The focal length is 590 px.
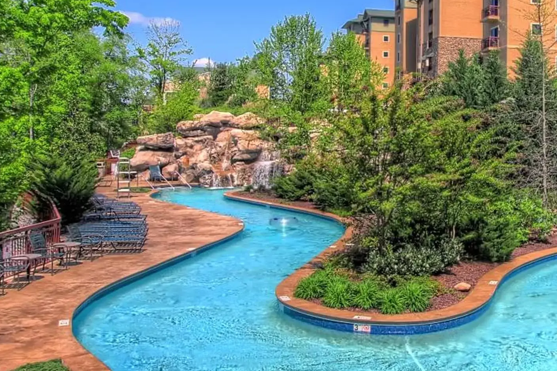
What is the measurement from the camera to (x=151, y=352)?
10.5 m

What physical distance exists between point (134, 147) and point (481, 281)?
38978mm

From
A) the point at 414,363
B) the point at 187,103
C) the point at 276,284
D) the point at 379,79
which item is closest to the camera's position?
the point at 414,363

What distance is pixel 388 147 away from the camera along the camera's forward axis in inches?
482

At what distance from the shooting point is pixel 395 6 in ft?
231

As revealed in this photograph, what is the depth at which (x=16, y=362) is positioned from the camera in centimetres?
912

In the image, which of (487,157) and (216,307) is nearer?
(216,307)

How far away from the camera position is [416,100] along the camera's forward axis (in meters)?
12.8

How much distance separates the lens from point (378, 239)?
522 inches

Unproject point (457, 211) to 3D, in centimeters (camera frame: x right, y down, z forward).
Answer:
(427, 63, 1356)

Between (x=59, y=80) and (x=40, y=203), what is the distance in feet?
13.0

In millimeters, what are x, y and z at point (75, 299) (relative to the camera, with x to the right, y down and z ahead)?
(-3764, 2129, 12309)

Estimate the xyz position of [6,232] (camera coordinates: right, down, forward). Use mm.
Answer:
(-5692, 953, 13945)

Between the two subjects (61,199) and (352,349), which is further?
(61,199)

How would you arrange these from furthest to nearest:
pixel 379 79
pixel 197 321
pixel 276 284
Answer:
pixel 379 79
pixel 276 284
pixel 197 321

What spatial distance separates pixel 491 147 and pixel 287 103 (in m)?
19.2

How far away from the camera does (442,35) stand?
45878mm

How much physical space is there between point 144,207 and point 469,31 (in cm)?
3197

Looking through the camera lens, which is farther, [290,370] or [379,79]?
[379,79]

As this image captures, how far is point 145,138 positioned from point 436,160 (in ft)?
101

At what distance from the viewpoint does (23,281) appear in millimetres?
13935

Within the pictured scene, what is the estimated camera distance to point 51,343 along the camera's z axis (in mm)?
9927

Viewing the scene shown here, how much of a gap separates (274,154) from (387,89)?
2025 centimetres
